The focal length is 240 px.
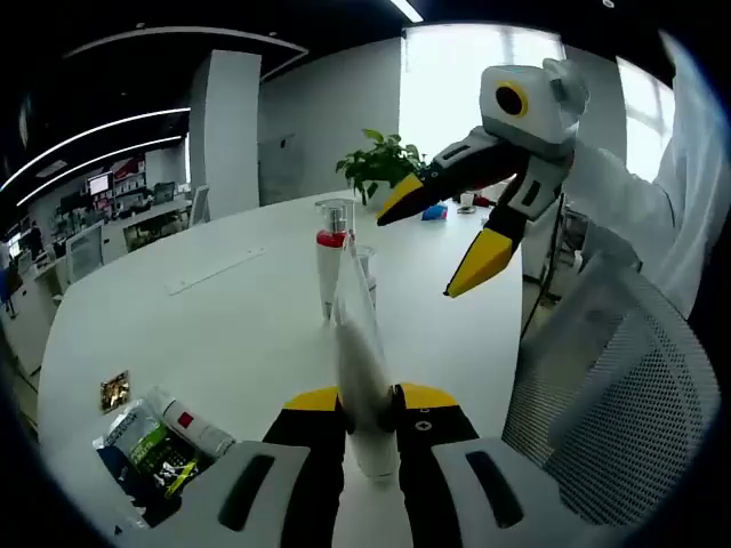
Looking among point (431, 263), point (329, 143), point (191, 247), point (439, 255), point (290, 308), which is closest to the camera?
point (290, 308)

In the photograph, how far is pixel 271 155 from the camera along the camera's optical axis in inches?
127.16

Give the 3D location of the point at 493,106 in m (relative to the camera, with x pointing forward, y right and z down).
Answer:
(0.133, 0.094, -0.127)

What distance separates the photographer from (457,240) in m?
0.68

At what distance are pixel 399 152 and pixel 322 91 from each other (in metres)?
2.53

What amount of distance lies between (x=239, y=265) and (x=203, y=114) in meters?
2.75

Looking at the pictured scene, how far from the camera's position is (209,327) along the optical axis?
306mm

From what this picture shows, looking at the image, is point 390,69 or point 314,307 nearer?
point 314,307

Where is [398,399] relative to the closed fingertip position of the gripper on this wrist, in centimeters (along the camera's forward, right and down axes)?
(-3.5, 1.4, 0.0)

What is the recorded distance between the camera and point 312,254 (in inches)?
22.15

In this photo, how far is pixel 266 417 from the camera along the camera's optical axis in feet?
0.63

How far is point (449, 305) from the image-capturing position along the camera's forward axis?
37.7 centimetres

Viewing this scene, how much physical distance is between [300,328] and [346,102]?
3015mm

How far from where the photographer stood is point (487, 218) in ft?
3.27

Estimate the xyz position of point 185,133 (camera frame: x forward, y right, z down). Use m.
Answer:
(3.682, -4.320, -3.312)

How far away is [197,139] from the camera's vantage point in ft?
6.62

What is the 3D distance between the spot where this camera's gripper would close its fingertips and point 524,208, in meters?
0.14

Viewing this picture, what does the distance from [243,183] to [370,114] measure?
1741 mm

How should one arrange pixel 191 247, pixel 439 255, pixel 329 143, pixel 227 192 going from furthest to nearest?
pixel 329 143
pixel 227 192
pixel 191 247
pixel 439 255

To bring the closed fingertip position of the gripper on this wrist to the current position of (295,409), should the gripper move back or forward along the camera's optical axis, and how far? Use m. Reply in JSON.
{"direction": "back", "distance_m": 0.044}

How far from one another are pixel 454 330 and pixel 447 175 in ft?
0.74

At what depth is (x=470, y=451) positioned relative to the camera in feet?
0.17

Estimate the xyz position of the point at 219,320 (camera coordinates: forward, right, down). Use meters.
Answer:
(0.322, -0.235, 0.072)

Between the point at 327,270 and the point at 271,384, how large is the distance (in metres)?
0.15

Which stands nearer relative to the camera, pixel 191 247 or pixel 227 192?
pixel 191 247

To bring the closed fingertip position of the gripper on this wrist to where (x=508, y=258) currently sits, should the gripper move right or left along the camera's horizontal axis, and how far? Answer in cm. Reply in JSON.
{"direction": "right", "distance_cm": 8.6}

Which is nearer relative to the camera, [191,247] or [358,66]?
[191,247]
